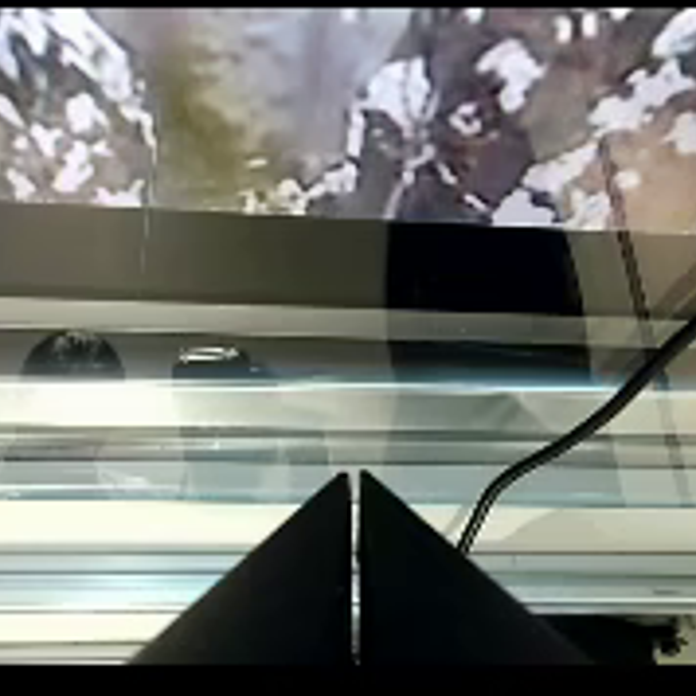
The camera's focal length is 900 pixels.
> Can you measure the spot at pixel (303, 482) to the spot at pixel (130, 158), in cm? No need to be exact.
35 centimetres.
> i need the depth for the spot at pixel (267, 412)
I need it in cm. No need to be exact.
58 centimetres.
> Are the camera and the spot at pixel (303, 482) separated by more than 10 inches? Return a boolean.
True
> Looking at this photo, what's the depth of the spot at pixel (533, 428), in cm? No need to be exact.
60 centimetres.
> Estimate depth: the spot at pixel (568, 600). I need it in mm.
650 millimetres.
